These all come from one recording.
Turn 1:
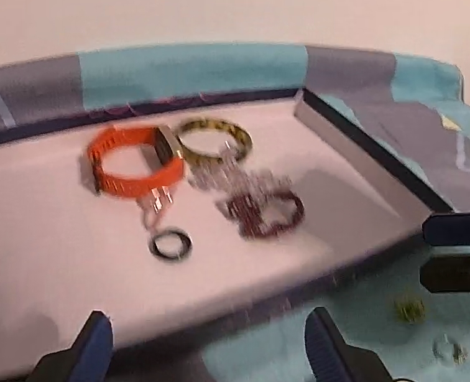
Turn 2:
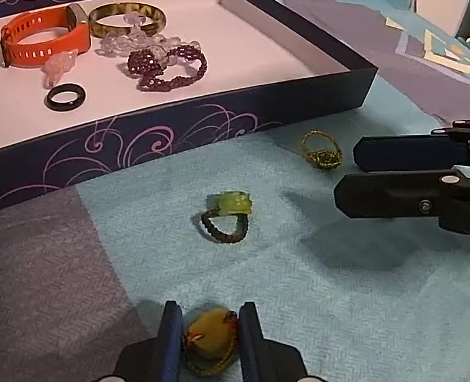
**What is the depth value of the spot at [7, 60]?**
Approx. 0.206 m.

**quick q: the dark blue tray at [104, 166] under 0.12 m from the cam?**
No.

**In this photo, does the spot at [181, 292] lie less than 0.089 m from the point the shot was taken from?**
No.

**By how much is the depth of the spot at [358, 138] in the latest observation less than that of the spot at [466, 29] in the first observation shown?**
0.341 m.

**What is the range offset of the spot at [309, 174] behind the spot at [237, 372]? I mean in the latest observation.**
Approx. 0.074 m.

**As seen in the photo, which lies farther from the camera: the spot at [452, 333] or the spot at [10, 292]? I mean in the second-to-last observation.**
The spot at [452, 333].

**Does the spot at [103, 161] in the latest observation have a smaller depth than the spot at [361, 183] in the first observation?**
Yes.

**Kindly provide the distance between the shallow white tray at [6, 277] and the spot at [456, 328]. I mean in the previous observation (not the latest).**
Approx. 0.264 m.

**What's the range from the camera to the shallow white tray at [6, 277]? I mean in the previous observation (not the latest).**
Approx. 0.174 m.

